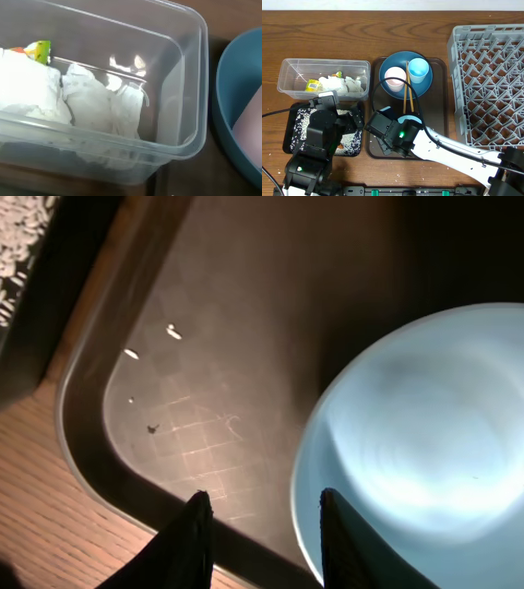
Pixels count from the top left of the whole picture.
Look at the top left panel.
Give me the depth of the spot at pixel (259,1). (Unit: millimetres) 470 millimetres.
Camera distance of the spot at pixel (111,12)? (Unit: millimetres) 287 millimetres.
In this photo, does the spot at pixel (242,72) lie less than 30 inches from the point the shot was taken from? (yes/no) Yes.
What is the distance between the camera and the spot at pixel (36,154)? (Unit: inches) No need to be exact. 10 inches.
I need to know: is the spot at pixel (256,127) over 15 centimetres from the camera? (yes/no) Yes.
